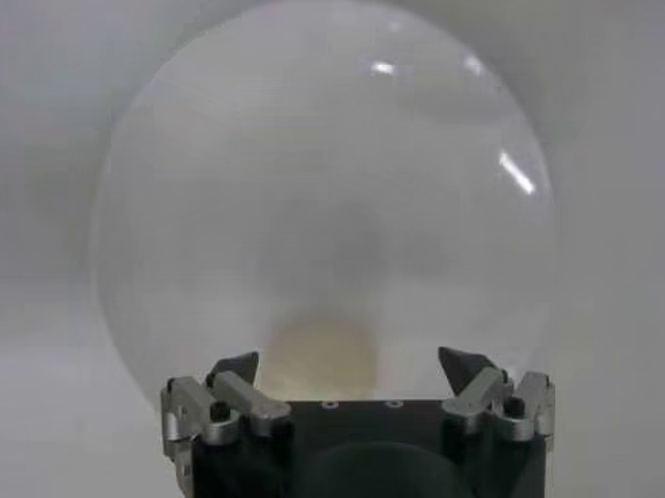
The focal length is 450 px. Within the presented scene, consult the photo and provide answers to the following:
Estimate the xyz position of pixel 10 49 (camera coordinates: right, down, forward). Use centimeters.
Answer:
(-18.9, -11.7, 26.3)

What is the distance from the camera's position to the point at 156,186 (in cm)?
27.4

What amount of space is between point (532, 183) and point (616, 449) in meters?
0.25

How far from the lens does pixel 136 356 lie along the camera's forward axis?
0.28 meters

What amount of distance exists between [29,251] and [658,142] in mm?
472

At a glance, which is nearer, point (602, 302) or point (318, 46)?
point (318, 46)

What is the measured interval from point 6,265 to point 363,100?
24.6 cm

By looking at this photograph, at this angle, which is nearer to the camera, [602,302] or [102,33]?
[102,33]

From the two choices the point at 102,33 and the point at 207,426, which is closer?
the point at 207,426

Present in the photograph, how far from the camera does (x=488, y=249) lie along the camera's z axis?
0.33 m

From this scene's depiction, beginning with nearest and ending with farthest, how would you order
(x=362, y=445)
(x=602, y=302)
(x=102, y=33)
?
(x=362, y=445) → (x=102, y=33) → (x=602, y=302)

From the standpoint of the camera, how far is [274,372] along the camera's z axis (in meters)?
0.31

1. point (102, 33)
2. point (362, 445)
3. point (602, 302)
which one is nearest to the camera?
point (362, 445)

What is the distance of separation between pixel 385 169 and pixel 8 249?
0.796ft

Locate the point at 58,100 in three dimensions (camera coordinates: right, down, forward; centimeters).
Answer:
(-16.5, -8.9, 26.9)

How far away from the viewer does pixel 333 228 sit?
31.0 centimetres

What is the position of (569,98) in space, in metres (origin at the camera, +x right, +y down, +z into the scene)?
(0.184, -0.117, 0.347)

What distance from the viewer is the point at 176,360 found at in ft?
0.95

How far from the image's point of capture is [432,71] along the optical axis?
30.3cm

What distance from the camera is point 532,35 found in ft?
1.11

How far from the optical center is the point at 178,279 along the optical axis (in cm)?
28.6

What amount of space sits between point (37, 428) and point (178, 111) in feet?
0.70

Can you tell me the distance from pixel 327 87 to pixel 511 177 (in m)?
0.15
